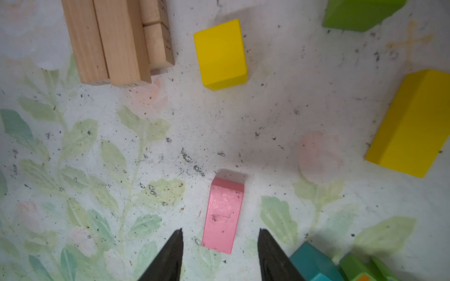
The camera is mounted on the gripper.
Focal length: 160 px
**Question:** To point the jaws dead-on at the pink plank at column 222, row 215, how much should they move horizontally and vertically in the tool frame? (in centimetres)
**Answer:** right 0.3 centimetres, down 2.2 centimetres

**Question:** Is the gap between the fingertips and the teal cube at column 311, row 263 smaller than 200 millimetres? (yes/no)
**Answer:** yes

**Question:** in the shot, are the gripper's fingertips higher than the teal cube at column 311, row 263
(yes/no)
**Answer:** yes

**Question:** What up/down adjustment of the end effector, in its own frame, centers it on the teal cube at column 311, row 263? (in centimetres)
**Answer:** down 4.8 centimetres

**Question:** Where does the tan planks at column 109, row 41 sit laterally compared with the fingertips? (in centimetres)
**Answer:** left 7.6 centimetres

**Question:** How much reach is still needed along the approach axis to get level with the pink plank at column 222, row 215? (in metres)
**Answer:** 0.036 metres

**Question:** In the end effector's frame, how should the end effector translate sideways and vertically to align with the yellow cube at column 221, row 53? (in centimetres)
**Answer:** right 0.2 centimetres, up 9.3 centimetres

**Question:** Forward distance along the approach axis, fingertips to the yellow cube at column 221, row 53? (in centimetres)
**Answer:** 5.1 centimetres

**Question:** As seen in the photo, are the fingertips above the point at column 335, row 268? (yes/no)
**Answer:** yes

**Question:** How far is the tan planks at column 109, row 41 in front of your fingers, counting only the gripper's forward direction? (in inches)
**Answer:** 2.7 inches

